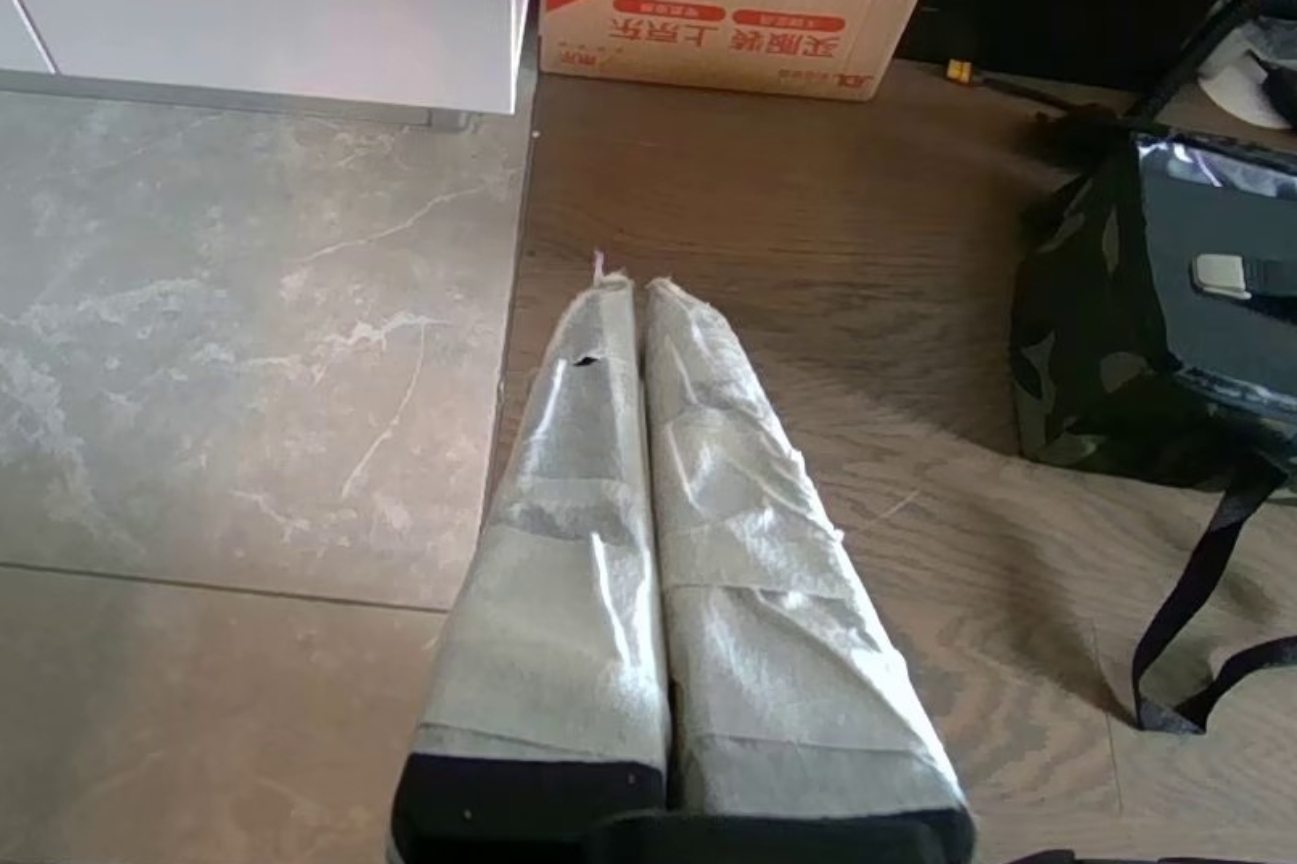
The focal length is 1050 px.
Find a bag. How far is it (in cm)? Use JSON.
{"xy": [1091, 340], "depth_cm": 73.6}
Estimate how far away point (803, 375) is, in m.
0.84
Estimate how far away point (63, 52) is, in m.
0.79
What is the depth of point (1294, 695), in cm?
72.7
